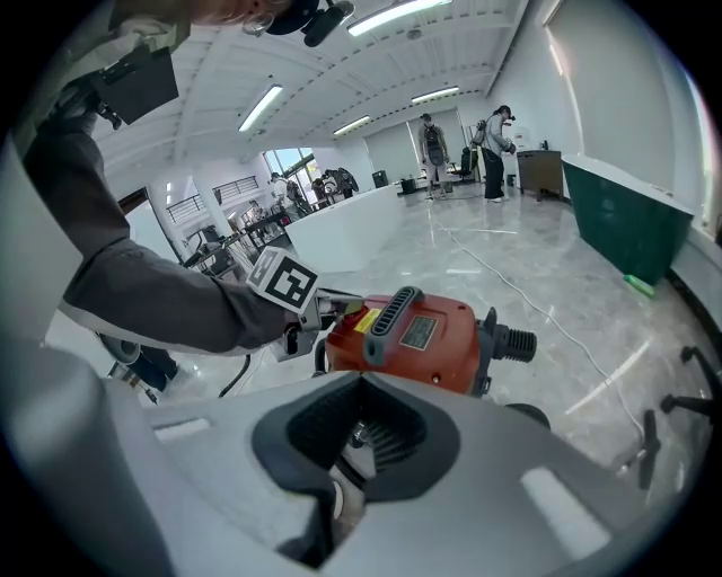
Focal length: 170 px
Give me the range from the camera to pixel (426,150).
288.0 cm

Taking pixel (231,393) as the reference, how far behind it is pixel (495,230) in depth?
57.3 cm

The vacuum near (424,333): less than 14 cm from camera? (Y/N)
N

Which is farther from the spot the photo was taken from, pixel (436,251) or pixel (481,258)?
pixel (436,251)

